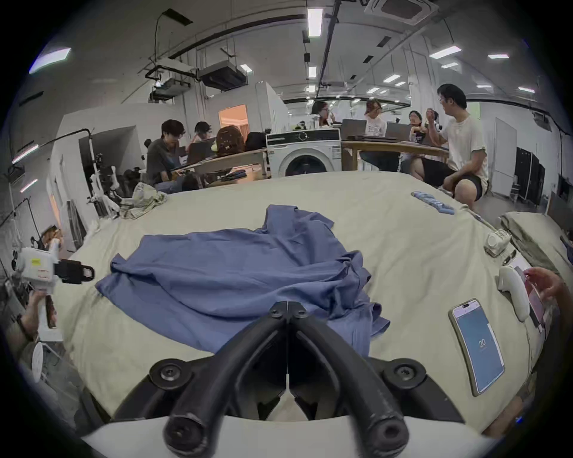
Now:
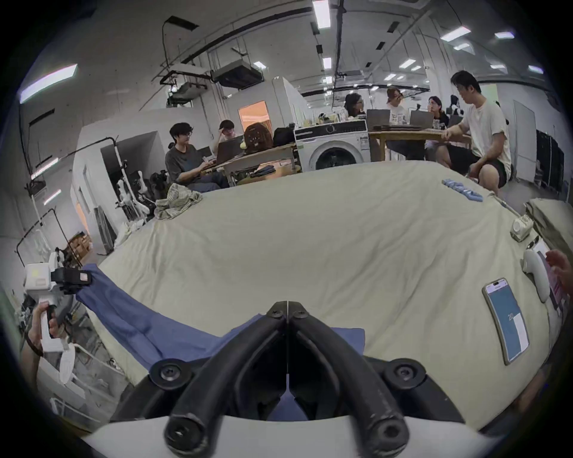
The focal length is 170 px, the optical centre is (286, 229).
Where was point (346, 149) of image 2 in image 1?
[318, 157]
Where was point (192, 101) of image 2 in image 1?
[174, 98]
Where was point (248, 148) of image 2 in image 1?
[219, 150]
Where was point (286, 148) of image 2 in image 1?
[257, 153]
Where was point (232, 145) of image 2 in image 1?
[204, 147]
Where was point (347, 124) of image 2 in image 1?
[320, 132]
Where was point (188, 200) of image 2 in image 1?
[153, 200]
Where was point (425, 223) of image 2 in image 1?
[388, 235]
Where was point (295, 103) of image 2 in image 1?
[275, 109]
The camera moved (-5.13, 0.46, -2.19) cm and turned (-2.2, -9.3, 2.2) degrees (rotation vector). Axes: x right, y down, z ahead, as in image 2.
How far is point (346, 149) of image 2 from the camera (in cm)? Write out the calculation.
In image 1: (318, 157)
Lens distortion: too large to triangulate
Depth by eye ≈ 118.9 cm
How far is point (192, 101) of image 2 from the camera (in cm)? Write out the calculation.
In image 1: (174, 98)
Lens distortion: too large to triangulate
Depth by eye ≈ 443.8 cm
